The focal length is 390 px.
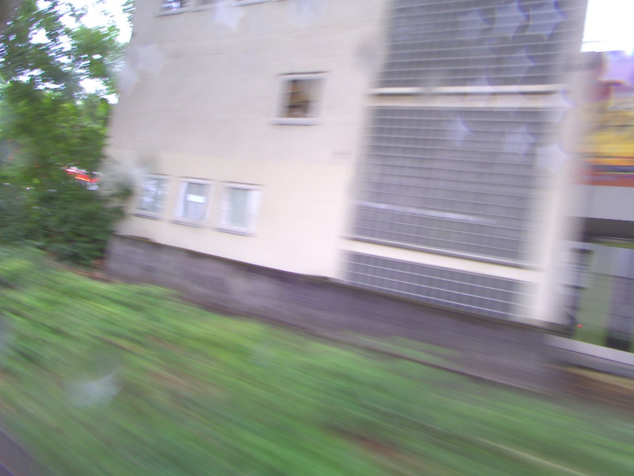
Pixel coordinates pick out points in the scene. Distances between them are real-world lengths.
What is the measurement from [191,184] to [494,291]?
320 inches

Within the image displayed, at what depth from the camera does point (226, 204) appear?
1040cm

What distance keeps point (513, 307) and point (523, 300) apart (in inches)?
8.4

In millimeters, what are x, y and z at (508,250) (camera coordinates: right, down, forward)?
(3615, 228, 7276)

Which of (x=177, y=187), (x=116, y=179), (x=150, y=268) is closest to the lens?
(x=150, y=268)

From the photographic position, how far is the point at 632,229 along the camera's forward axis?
730 centimetres

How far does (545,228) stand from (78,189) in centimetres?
1169

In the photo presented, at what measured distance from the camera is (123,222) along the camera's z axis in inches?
465

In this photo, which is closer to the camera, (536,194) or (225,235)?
(536,194)

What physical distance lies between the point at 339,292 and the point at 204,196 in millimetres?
5688

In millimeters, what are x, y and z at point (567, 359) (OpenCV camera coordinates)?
(4312, 2013, 6571)

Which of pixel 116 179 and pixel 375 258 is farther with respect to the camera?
pixel 116 179

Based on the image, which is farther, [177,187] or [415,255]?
[177,187]

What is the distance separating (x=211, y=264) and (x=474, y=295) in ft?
17.7

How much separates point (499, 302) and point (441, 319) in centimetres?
217

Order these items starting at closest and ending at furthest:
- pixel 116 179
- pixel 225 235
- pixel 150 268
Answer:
pixel 150 268, pixel 225 235, pixel 116 179

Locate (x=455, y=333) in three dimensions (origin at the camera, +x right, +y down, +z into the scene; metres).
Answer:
(2.03, 1.33, 5.63)

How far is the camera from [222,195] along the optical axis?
1035 centimetres

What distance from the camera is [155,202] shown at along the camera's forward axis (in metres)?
11.5

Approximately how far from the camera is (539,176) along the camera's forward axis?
7266 mm

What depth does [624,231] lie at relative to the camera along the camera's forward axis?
7546 millimetres

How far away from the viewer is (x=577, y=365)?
21.1 feet

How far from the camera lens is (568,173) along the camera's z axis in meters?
6.92
